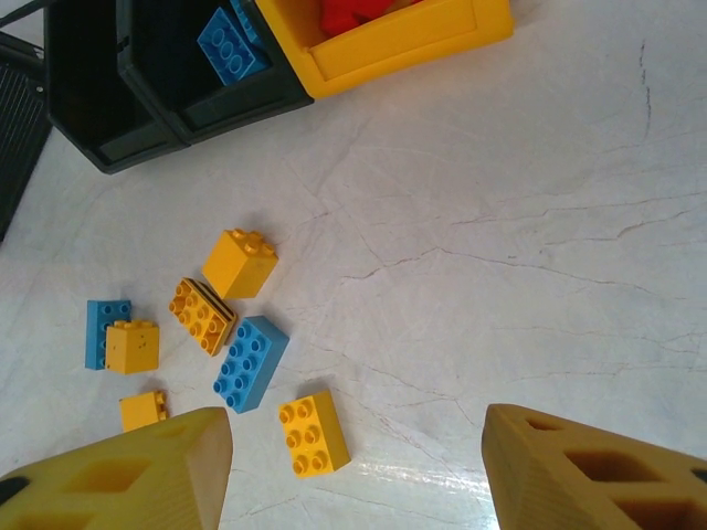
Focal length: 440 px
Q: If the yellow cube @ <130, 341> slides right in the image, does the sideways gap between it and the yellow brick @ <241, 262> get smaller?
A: yes
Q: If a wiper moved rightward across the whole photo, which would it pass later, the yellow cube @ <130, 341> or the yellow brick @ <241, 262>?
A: the yellow brick
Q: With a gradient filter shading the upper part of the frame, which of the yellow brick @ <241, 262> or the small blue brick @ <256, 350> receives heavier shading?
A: the yellow brick
